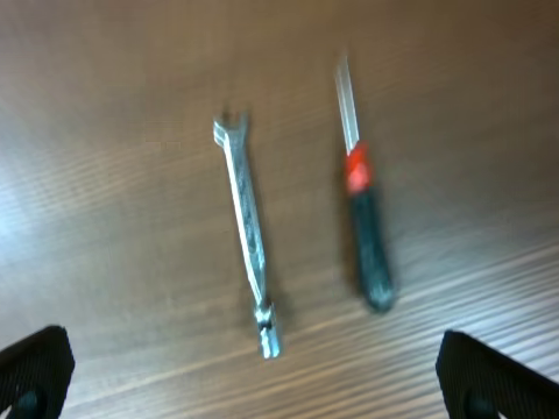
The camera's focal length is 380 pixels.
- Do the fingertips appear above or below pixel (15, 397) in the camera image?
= above
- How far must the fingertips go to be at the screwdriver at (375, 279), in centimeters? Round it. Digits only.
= 14
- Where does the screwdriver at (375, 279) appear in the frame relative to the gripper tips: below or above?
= above
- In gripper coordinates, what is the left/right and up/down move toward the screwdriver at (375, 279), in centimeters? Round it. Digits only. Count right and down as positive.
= 7, 6
